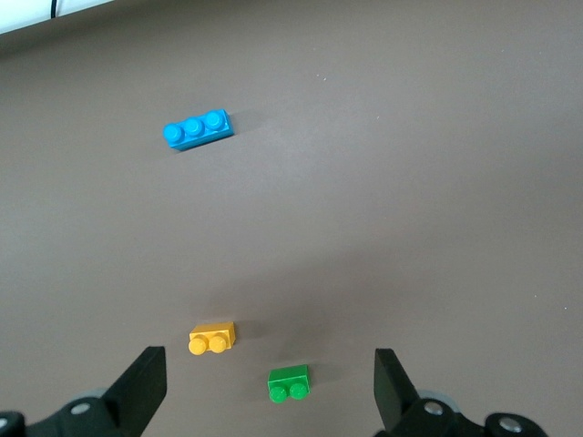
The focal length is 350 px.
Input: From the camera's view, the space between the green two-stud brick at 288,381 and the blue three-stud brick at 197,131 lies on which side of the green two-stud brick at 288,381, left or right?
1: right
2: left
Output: 2
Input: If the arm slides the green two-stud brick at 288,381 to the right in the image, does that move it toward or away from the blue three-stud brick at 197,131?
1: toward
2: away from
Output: 2
